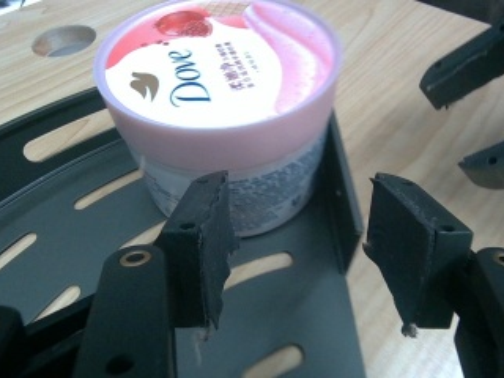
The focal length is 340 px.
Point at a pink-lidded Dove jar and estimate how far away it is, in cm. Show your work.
Position in the image: (216, 70)
Endpoints: (97, 81), (325, 132)
Span in the image = √((325 - 97)² + (132 - 81)²) = 234 px
Real span ≈ 8.9 cm
Distance from the camera = focal length × real span / span in the image = 340 × 8.9 / 234 = 12.9 cm
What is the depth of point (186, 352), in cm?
12.9
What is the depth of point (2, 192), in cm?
17.0
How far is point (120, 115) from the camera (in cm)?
11.7
